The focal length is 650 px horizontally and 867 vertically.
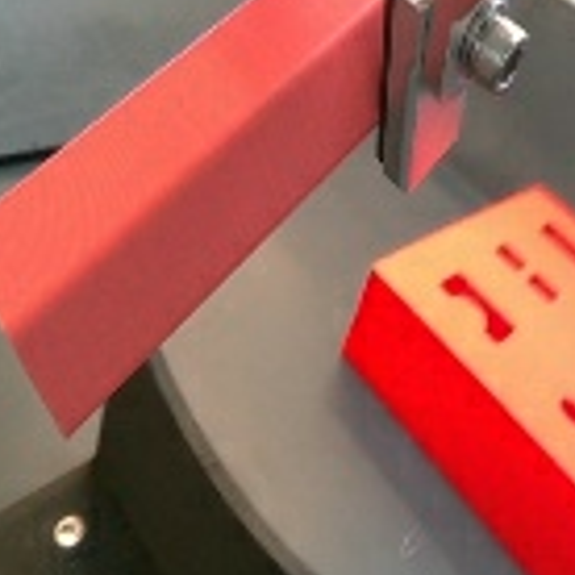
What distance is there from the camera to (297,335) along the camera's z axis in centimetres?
37.9

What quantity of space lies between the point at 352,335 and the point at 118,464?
15.5cm

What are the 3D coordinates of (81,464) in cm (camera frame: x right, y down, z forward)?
(-8.5, 5.5, 28.0)

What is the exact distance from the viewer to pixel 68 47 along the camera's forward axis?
1.346 ft

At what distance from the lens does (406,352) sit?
1.146 feet

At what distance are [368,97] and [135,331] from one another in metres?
0.056

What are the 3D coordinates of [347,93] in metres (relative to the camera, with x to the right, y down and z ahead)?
(0.011, -0.027, 0.120)

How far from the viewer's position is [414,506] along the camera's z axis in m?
0.327

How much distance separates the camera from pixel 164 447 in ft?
0.782

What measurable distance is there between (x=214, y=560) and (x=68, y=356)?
143mm

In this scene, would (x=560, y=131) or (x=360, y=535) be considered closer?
(x=360, y=535)

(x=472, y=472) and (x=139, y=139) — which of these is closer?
(x=139, y=139)

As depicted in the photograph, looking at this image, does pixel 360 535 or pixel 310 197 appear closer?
pixel 360 535

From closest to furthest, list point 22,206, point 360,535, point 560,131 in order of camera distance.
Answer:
1. point 22,206
2. point 360,535
3. point 560,131

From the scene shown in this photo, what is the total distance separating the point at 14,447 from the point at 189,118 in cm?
20.5

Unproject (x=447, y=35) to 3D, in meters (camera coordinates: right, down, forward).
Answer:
(0.029, -0.034, 0.112)

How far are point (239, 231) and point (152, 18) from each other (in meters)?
0.379

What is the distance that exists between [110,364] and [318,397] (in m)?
0.253

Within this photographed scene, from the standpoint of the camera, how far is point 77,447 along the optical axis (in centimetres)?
28.4

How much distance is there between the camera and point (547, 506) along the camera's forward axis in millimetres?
308

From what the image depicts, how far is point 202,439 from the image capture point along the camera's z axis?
232 millimetres

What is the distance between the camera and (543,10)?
546 mm

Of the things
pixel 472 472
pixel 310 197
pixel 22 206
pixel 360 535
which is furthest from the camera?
pixel 310 197
